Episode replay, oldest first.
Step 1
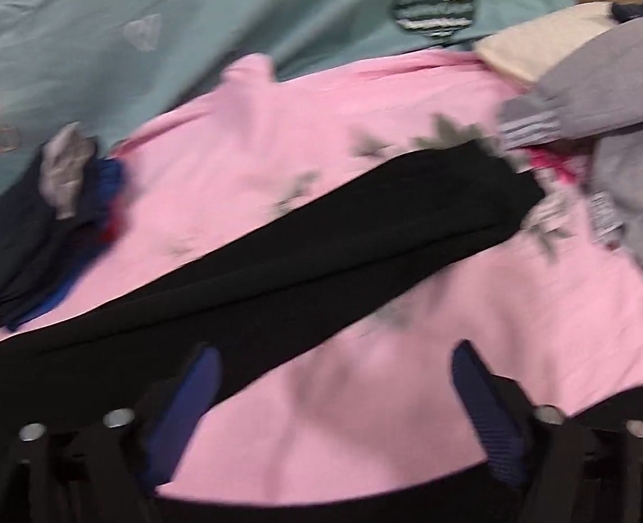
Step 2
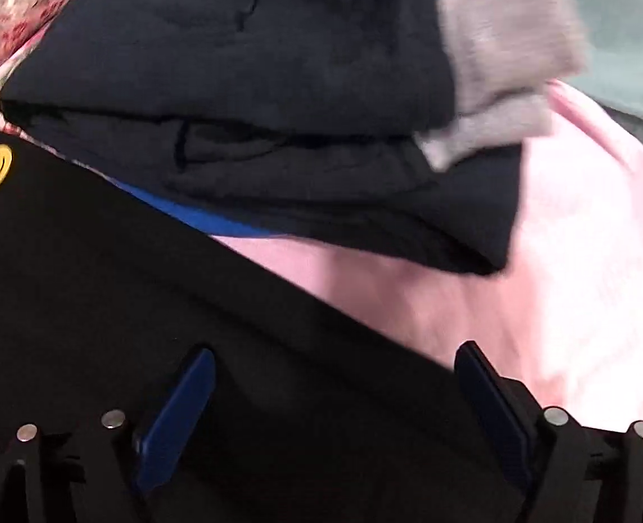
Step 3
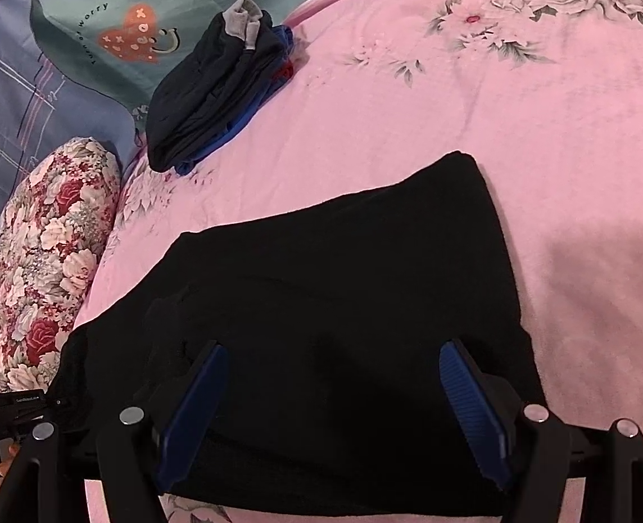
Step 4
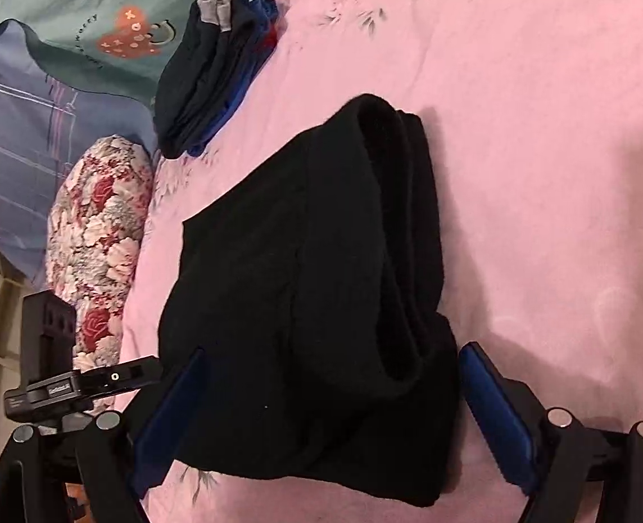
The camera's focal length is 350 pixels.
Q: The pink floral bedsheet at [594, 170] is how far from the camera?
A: About 9.6 centimetres.
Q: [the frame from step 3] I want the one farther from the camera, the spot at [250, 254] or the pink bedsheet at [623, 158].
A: The spot at [250, 254].
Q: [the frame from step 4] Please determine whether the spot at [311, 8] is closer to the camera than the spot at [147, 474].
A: Nope.
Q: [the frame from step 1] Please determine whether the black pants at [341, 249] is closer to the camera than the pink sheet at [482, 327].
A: Nope.
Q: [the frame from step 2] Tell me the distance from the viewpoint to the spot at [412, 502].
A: About 10.4 centimetres.
